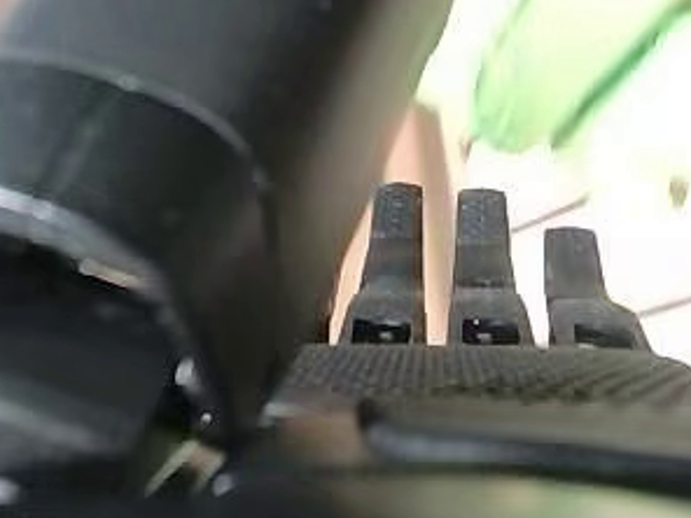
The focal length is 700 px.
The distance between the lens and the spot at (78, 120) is 5.6 centimetres.
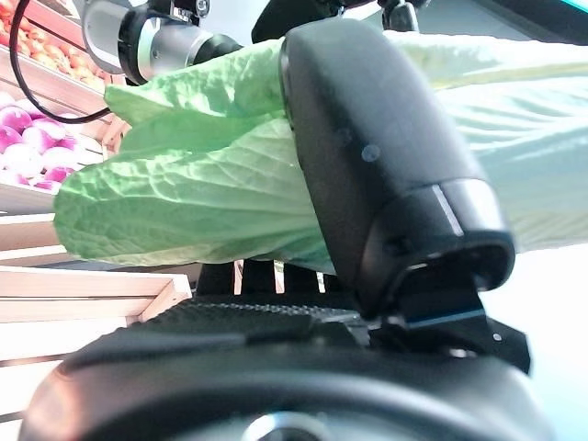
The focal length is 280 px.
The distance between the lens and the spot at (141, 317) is 54.7 centimetres.
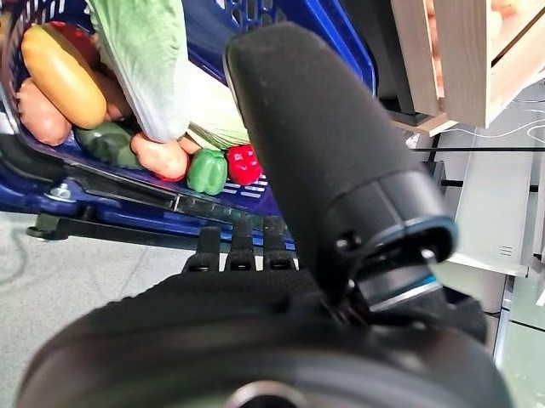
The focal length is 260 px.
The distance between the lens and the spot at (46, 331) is 40.6 centimetres.
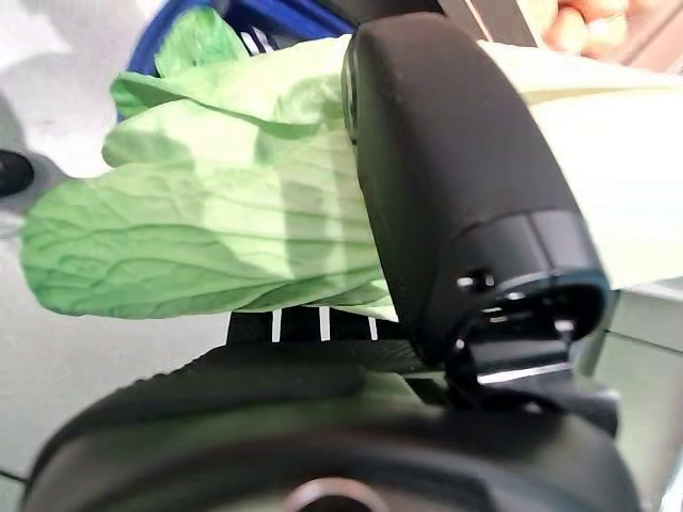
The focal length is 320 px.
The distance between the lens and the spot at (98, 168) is 52.3 centimetres.
